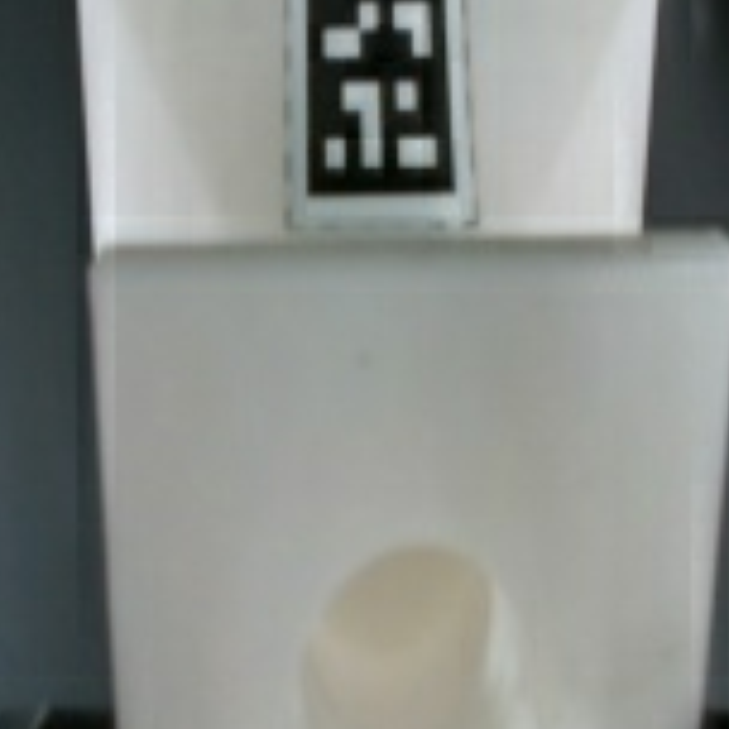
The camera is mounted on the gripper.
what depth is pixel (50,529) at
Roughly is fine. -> 5 in
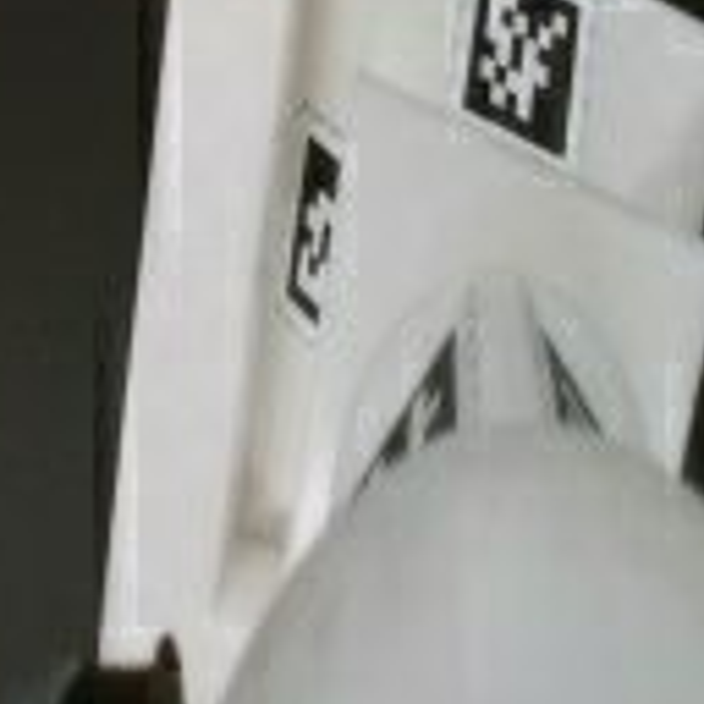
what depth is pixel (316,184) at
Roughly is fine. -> 7 in
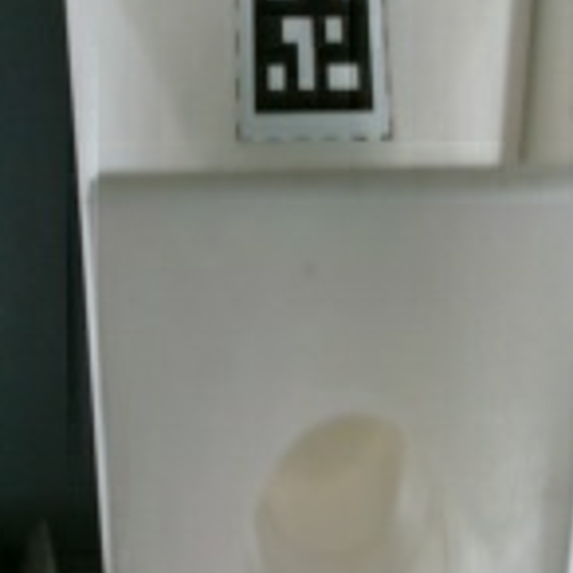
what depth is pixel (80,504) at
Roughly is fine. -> 6 in
